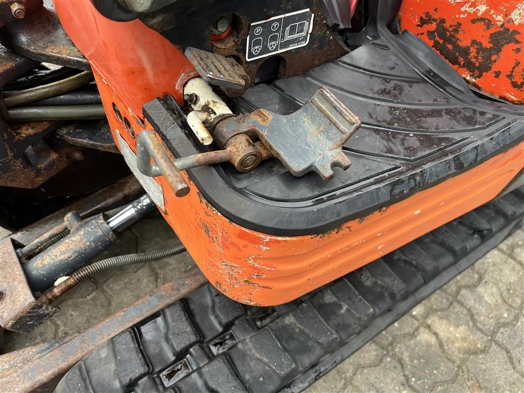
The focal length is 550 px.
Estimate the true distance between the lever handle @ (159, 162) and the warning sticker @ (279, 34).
around 342 millimetres
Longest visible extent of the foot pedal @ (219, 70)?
around 103 millimetres
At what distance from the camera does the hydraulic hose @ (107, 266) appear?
around 1246 millimetres
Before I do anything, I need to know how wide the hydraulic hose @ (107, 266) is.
around 23 millimetres
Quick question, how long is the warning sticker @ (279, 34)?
around 117 millimetres
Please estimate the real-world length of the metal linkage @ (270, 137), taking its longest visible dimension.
around 332 millimetres
